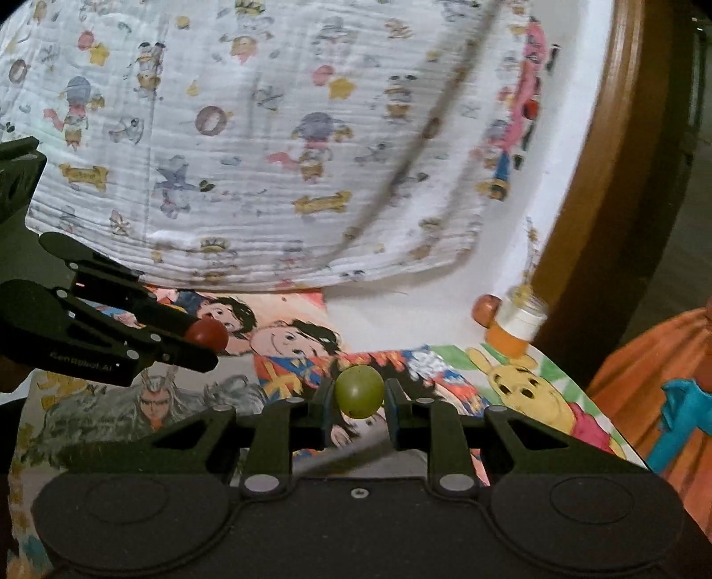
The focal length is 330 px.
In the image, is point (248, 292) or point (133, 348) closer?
point (133, 348)

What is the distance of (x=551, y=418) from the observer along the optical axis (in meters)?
0.407

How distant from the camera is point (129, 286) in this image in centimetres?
18.5

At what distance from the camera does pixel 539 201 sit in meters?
0.569

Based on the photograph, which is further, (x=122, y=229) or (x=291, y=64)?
(x=122, y=229)

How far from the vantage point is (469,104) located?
40.7cm

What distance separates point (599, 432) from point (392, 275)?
1.390 ft

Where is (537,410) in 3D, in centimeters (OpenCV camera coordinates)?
(25.9, 14.9, 41.8)

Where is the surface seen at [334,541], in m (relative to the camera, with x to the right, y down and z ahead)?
(-0.004, 0.035, 0.041)

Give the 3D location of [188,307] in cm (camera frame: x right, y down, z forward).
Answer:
(-21.9, 0.0, 39.0)

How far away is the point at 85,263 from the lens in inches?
6.49

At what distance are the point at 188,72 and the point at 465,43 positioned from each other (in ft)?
1.156

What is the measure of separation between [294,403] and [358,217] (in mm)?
365

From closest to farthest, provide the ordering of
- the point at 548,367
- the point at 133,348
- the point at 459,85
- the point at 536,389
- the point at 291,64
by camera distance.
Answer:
the point at 133,348 < the point at 291,64 < the point at 459,85 < the point at 536,389 < the point at 548,367

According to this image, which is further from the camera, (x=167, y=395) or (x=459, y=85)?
(x=459, y=85)

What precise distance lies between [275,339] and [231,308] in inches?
3.13

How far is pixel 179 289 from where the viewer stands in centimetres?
39.9

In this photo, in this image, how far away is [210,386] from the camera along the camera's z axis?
0.295m

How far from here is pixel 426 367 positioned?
44.4cm

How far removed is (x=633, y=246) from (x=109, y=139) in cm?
94.0

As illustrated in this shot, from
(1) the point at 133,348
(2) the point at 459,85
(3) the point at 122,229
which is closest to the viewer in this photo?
(1) the point at 133,348

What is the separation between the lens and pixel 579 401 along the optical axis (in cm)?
45.1

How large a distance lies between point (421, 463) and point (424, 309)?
341mm
